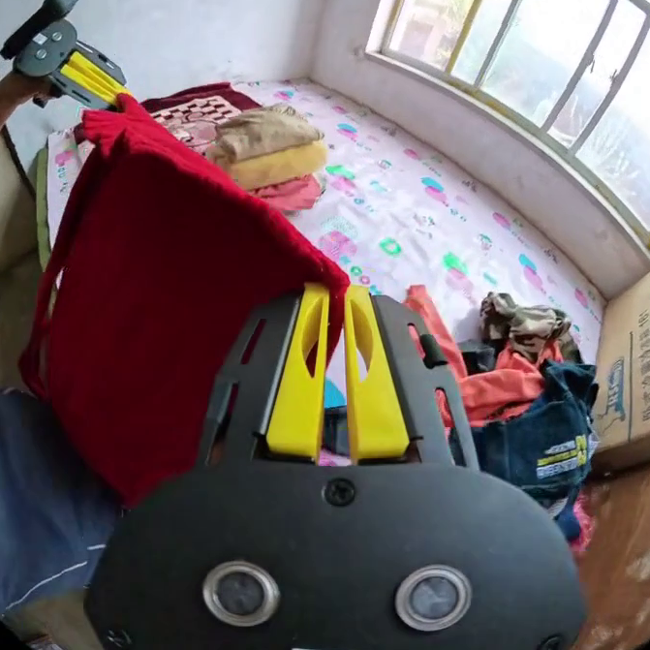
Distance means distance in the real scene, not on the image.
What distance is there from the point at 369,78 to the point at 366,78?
0.108 feet

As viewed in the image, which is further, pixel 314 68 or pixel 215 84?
pixel 314 68

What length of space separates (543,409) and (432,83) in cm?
236.3

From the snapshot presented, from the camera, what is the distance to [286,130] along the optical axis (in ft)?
2.92

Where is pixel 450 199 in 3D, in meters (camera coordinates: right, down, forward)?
(0.870, -0.832, 1.592)

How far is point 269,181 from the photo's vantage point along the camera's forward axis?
1.00 meters

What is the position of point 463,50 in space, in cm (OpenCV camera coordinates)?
(118.0, -220.5, 129.2)

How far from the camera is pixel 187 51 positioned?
1.22m

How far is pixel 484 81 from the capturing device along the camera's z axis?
4.595 ft

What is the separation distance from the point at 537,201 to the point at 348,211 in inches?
64.94

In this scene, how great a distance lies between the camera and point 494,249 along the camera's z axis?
4.739 feet

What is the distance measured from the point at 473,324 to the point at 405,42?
260.0cm

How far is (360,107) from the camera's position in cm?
204.8

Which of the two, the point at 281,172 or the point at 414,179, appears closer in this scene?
the point at 281,172

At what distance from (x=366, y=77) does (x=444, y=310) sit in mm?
2308

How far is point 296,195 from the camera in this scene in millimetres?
1100

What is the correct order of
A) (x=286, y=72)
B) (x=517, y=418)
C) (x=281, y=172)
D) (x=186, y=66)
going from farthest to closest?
1. (x=286, y=72)
2. (x=186, y=66)
3. (x=281, y=172)
4. (x=517, y=418)

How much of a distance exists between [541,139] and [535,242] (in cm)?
87.5

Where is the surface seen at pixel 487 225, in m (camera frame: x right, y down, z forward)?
(1.114, -0.639, 1.555)

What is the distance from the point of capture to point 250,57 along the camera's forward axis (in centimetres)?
157.8

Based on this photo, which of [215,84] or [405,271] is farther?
[215,84]

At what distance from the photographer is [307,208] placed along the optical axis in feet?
3.82

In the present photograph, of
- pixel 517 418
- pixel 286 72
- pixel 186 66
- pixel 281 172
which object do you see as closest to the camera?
pixel 517 418
